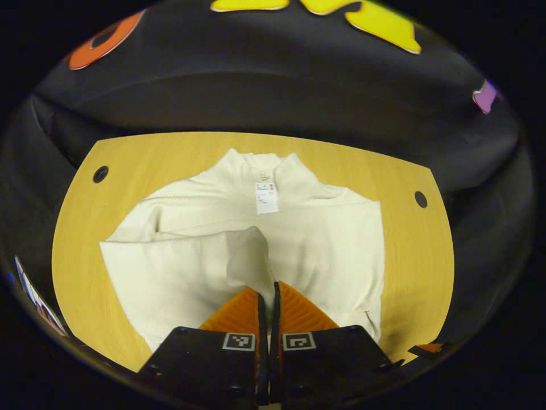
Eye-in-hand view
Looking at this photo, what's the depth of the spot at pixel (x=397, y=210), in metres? The depth is 0.36 m.
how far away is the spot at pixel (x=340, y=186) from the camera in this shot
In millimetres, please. I'd say 349 mm.
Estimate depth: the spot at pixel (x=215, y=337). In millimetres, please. 58 mm, roughly.
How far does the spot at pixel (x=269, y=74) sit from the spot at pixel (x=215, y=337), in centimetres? Somewhere around 31 cm.
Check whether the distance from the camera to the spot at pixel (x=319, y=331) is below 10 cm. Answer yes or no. yes
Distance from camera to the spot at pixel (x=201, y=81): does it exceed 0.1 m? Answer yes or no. yes
